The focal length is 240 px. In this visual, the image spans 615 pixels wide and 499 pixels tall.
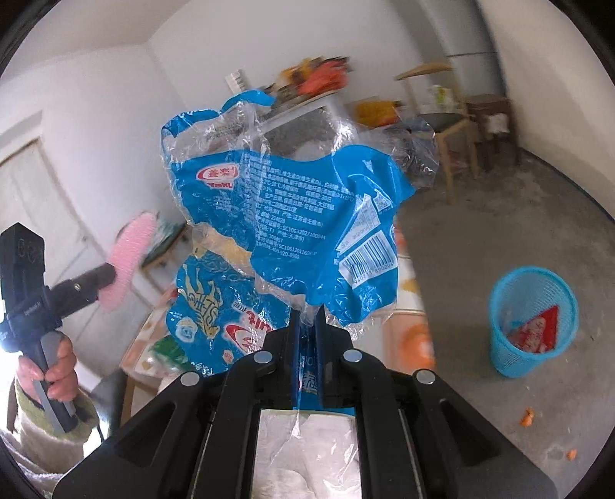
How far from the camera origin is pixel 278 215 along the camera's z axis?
0.099 metres

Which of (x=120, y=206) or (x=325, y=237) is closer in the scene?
(x=325, y=237)

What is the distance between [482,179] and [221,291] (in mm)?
1518

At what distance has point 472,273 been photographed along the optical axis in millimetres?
713

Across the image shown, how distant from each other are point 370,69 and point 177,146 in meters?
2.438

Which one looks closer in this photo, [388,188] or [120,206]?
[388,188]

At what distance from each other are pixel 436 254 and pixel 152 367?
1018mm

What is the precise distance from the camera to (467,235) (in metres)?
0.855

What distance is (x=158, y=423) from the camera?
1.68 inches

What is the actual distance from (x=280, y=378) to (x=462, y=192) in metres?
1.399

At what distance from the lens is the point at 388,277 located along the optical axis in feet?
0.341

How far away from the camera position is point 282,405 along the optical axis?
6.3 centimetres

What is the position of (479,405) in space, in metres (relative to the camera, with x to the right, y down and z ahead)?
(0.453, 0.394, 0.387)

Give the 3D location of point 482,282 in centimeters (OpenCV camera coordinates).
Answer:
(62.9, 10.3, 66.1)

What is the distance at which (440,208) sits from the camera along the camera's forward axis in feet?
3.540

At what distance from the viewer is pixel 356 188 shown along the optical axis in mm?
92

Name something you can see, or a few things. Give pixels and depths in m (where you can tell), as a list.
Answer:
- grey concrete floor (500, 238): 0.738 m
- crumpled blue-and-clear plastic wrapper (285, 215)
- blue mesh wastebasket (532, 321)

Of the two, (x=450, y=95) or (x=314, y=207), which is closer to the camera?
(x=314, y=207)
